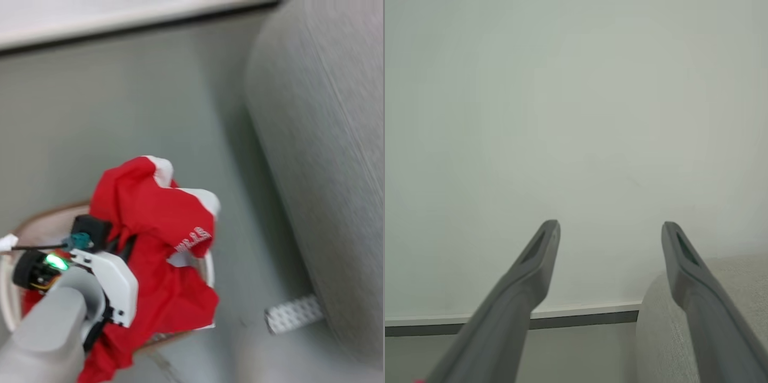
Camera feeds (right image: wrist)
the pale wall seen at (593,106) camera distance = 60.5 centimetres
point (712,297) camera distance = 6.9 centimetres
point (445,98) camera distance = 63.5 centimetres
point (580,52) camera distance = 58.1 centimetres
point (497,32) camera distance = 58.9 centimetres
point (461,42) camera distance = 60.2 centimetres
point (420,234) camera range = 72.9 centimetres
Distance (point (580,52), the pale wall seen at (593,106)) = 11.1 centimetres
